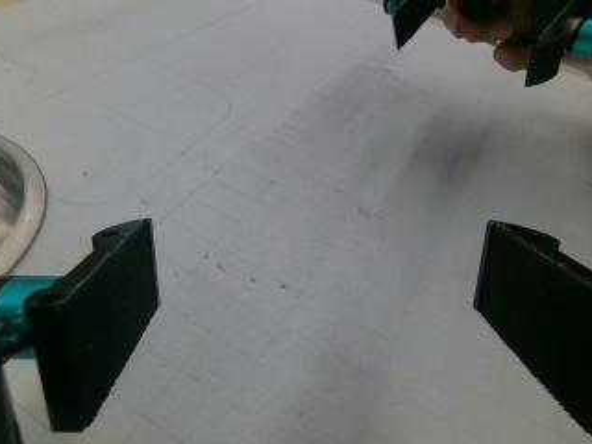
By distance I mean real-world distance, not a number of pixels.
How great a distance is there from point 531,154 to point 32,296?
352mm

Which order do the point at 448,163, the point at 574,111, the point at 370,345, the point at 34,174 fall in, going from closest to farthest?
1. the point at 370,345
2. the point at 34,174
3. the point at 448,163
4. the point at 574,111

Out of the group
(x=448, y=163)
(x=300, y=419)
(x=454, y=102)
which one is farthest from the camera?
(x=454, y=102)

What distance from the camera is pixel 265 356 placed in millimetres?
164

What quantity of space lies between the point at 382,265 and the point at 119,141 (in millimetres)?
169

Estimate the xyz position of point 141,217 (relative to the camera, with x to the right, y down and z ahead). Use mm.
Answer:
(-79, -2, 201)

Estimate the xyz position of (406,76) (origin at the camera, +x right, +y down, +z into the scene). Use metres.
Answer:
(0.102, -0.135, 0.377)

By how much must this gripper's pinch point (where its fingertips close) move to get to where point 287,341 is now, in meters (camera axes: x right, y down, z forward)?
(-0.008, 0.044, 0.057)

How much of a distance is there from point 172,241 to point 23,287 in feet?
0.388

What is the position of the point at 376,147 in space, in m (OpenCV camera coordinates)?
(0.057, -0.053, 0.287)

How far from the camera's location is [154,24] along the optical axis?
1.152ft

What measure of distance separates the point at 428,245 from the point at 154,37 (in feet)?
0.916

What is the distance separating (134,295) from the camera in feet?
0.290

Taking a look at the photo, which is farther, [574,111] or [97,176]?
[574,111]

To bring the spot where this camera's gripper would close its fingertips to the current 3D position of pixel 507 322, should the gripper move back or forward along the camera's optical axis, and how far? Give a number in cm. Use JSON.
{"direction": "back", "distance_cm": 3.2}

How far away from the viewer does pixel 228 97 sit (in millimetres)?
293

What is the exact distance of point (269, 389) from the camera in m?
0.155

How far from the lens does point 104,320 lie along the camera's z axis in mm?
75

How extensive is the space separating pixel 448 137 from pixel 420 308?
6.64 inches

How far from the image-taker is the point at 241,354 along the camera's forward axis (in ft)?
0.534

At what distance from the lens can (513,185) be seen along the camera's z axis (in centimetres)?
28.8

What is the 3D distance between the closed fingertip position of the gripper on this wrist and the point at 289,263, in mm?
88

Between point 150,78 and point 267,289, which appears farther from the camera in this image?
point 150,78

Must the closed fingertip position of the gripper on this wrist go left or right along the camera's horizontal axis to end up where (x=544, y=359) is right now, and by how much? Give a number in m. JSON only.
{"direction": "right", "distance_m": 0.040}

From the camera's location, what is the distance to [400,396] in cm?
16.5

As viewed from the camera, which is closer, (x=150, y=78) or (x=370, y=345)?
(x=370, y=345)

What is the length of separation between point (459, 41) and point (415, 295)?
388 millimetres
